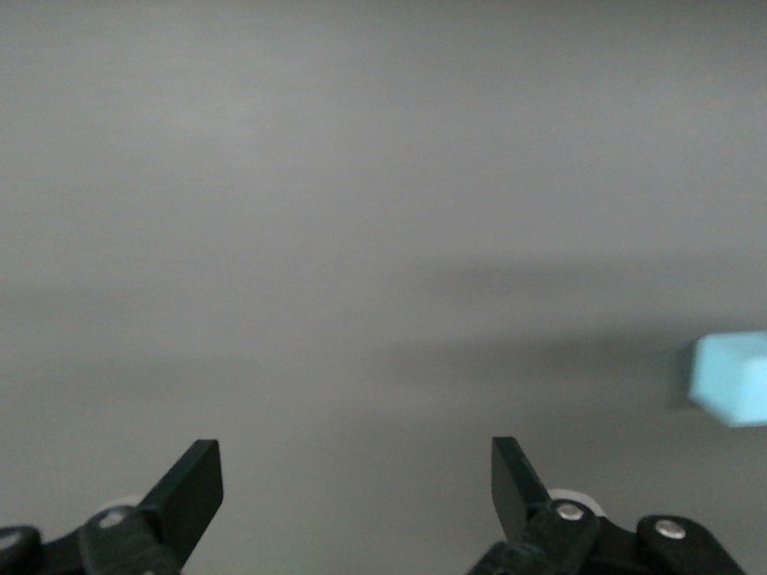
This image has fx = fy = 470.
The blue block is positioned to the gripper's right.
To be level with the blue block, the gripper must still advance 9.8 inches.
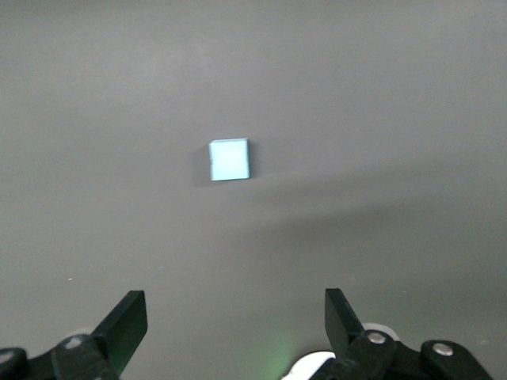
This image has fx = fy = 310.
The blue block is positioned to the gripper's left.
To be level with the blue block, the gripper must still advance 13.6 inches.
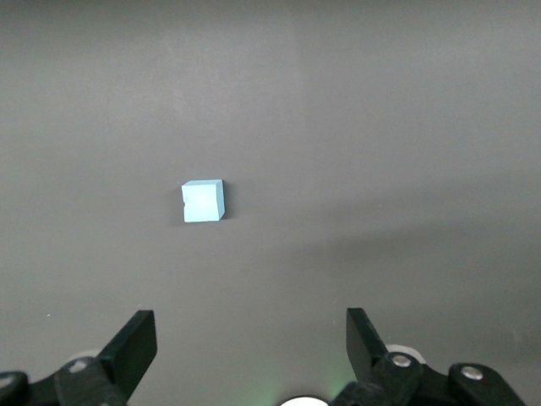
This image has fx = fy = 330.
The blue block is positioned to the gripper's left.
To be level with the blue block, the gripper must still advance 14.8 inches.
